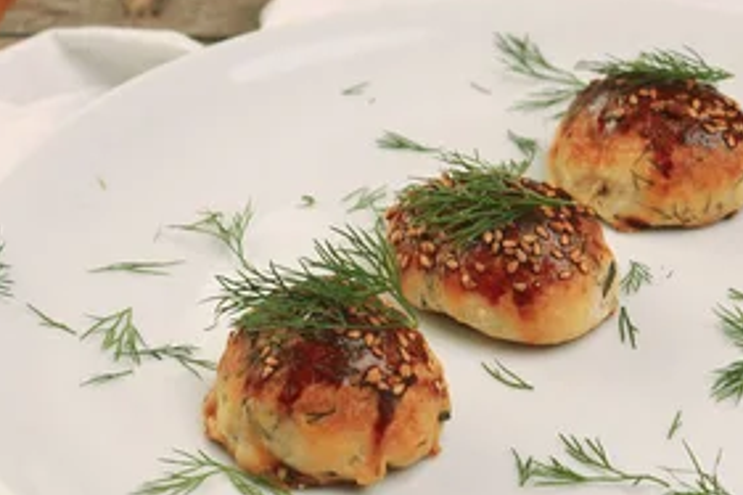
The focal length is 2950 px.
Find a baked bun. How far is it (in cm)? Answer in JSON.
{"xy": [326, 403], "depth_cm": 71.9}
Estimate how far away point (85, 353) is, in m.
0.778
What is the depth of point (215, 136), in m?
0.890
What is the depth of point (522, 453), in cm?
74.6
